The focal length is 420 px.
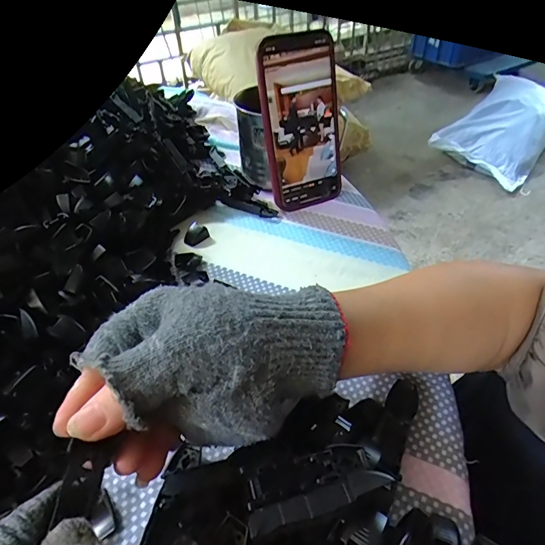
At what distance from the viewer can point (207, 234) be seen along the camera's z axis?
413 mm

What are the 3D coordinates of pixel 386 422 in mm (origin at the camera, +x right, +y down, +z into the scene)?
(71, 93, 260)

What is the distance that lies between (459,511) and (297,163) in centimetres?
32.0

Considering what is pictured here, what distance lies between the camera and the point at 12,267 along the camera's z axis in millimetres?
295

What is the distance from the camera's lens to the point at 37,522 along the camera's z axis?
0.520 feet

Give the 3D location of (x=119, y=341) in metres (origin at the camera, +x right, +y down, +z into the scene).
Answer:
(-0.072, 0.033, 0.197)

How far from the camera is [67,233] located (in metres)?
0.331

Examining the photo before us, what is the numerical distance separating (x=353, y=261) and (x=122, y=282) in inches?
7.85

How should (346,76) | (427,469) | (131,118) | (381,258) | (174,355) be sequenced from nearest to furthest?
(174,355) → (427,469) → (381,258) → (131,118) → (346,76)

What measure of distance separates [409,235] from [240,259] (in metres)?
1.461

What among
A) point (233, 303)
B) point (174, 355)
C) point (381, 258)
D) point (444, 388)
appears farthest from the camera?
point (381, 258)

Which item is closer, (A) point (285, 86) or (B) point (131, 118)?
(A) point (285, 86)

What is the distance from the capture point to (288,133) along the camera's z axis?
407 millimetres

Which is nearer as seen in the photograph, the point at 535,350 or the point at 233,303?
the point at 233,303

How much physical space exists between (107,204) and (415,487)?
0.317 metres

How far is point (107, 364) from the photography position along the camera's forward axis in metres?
0.176

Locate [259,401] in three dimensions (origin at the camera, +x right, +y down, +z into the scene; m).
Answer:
(-0.006, 0.061, 0.198)

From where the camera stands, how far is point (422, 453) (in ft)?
0.839

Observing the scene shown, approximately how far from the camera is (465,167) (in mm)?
2103

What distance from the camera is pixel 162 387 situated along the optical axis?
0.588 feet

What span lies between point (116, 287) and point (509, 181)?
2.054 meters

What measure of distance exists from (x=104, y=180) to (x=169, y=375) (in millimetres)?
266
